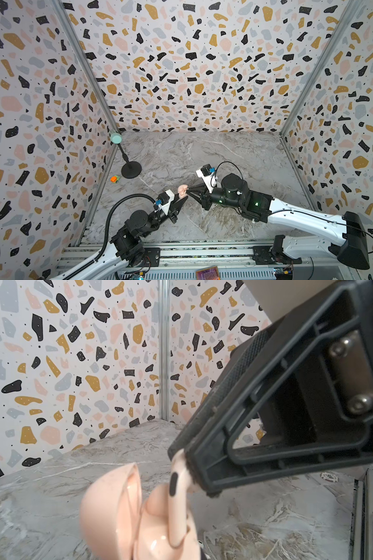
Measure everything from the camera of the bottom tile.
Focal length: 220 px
- the surface at (x=99, y=438) depth value: 77.7 cm.
- depth reading for the pink stemmed earbud at (x=177, y=502): 7.3 cm.
- the surface at (x=15, y=517) camera depth: 39.5 cm.
- sensor-to-surface at (x=269, y=543) distance: 39.0 cm.
- the surface at (x=15, y=517)–the surface at (x=99, y=438) distance: 39.9 cm.
- the pink stemmed earbud at (x=177, y=502) → the surface at (x=197, y=344) length: 85.9 cm.
- the surface at (x=346, y=436) depth: 9.4 cm.
- straight-line distance the surface at (x=346, y=436) to the surface at (x=269, y=543): 36.7 cm.
